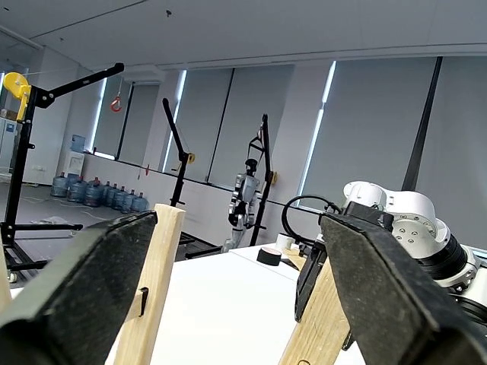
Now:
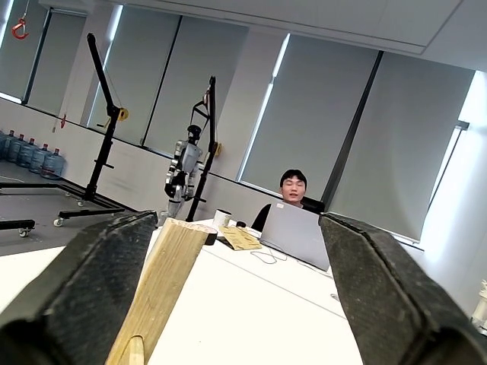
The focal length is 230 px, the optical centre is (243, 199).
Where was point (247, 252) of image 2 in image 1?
hidden
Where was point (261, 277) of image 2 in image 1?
hidden
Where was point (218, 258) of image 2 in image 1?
[285, 278]
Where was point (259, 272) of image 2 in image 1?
hidden
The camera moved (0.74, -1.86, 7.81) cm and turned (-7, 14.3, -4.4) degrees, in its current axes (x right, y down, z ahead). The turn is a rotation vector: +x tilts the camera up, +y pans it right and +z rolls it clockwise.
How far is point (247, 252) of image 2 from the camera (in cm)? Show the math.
Match in image 1: hidden, so can't triangulate
Depth by eye ≈ 90.9 cm
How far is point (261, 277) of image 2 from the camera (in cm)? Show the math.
Match in image 1: hidden, so can't triangulate
Depth by eye ≈ 71.9 cm
